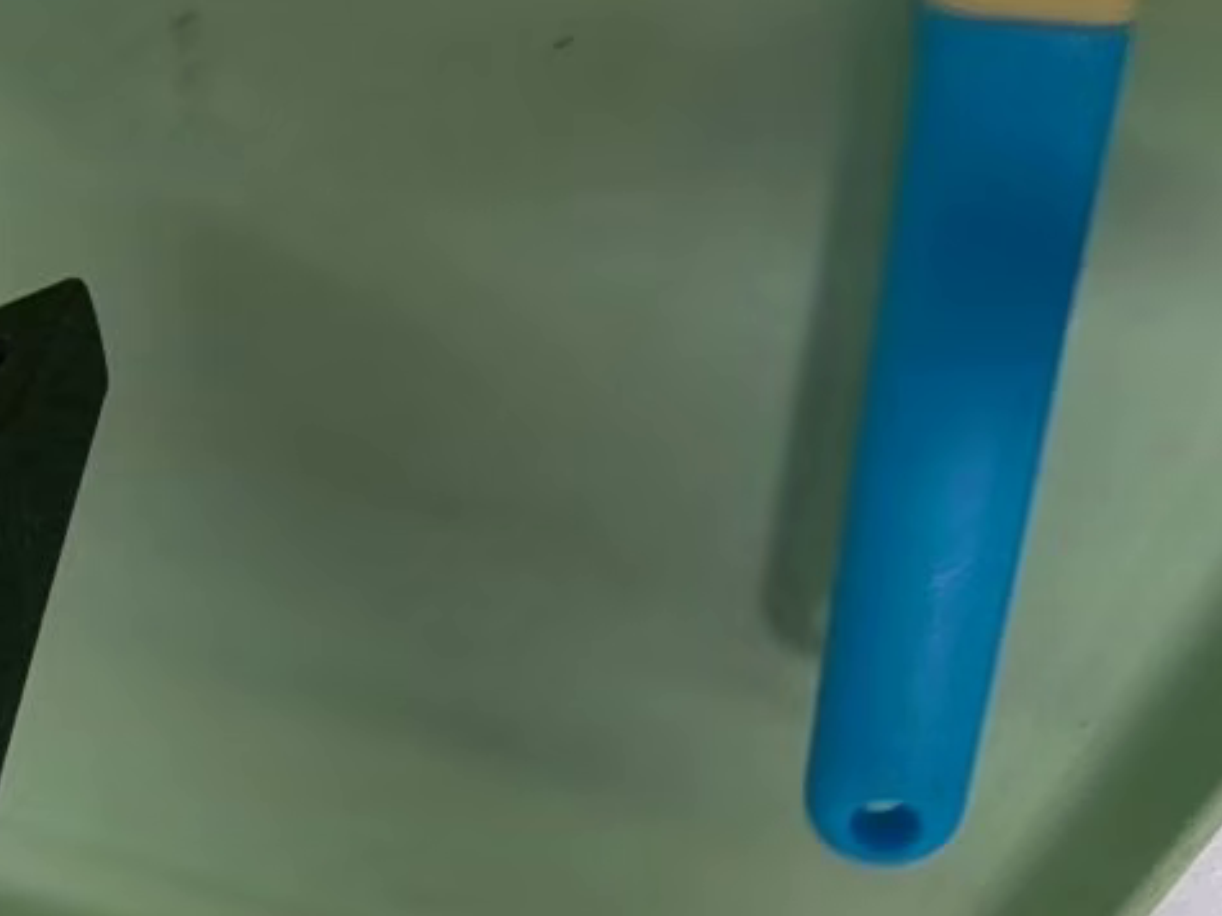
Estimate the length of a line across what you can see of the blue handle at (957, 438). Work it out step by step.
Physical size ≈ 1.4 cm
Edges: (862, 424), (1040, 451)
Size in the image = √((1040 − 862)² + (451 − 424)²) = 180 px
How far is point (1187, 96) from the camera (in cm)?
12.8
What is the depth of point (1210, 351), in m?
0.140
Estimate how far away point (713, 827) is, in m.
0.174
